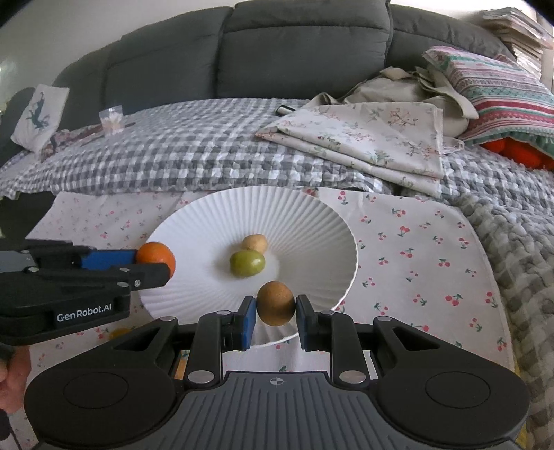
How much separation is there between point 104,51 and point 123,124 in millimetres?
752

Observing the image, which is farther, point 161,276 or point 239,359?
point 239,359

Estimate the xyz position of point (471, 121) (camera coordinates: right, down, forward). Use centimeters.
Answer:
(37.6, -23.0, 35.9)

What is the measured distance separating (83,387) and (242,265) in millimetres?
205

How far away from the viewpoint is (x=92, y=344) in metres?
0.200

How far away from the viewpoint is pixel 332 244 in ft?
0.818

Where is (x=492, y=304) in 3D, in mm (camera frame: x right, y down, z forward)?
(203, 61, 176)

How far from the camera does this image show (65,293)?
90mm

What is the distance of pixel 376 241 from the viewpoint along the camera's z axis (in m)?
0.281

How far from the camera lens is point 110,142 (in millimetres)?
492

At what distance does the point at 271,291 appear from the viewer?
13.8cm

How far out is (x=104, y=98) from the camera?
33.36 inches

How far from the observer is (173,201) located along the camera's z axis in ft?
1.236

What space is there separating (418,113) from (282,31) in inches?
22.36

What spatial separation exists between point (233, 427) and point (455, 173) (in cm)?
43.3

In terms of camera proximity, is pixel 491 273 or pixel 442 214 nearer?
pixel 491 273

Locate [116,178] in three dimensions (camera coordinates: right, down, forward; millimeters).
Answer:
(-311, -116, 416)

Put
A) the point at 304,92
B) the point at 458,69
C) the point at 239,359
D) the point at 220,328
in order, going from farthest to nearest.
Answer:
the point at 304,92 → the point at 458,69 → the point at 239,359 → the point at 220,328

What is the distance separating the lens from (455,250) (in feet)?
0.776

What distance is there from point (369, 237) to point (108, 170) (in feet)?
1.597

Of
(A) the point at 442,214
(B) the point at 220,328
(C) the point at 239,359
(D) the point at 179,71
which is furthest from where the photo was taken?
(D) the point at 179,71

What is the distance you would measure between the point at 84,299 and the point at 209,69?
3.087 ft

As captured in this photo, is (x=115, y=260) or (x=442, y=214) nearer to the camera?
(x=115, y=260)
